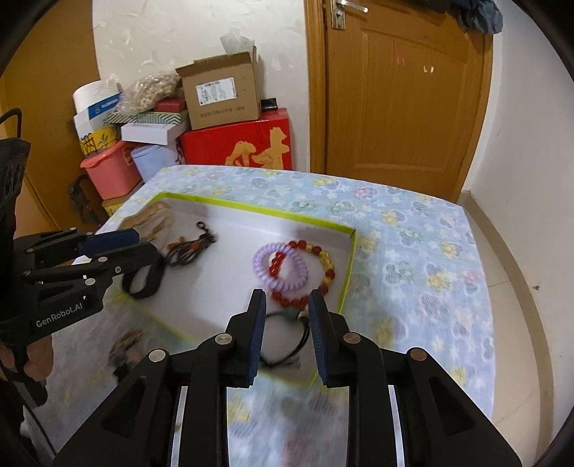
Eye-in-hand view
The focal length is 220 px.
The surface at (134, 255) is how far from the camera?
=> 5.2 inches
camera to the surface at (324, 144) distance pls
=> 34.2 inches
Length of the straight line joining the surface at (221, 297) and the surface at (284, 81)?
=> 32.3 inches
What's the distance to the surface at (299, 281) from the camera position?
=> 7.9 inches
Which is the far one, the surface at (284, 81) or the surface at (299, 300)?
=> the surface at (284, 81)
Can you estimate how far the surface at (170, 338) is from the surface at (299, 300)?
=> 5.0 inches
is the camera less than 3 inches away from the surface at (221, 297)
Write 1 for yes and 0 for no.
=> 0
